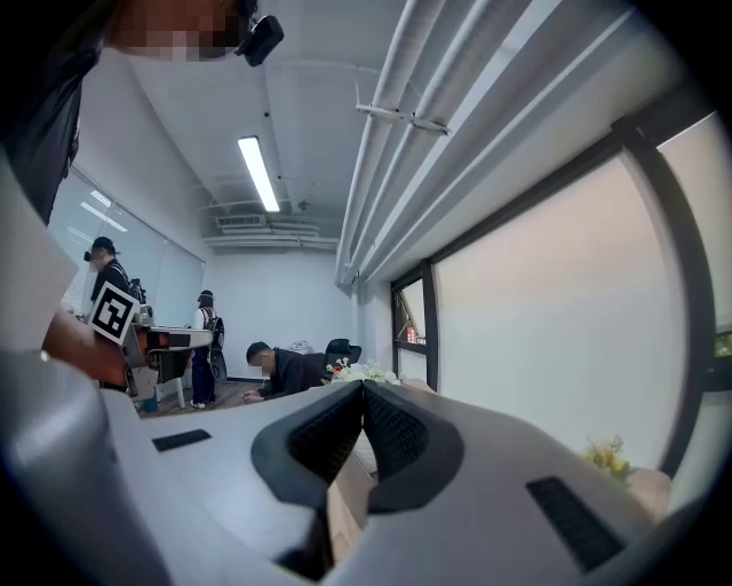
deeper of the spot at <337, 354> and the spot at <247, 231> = The spot at <247, 231>
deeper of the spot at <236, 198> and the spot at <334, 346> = The spot at <236, 198>
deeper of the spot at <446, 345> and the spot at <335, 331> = The spot at <335, 331>
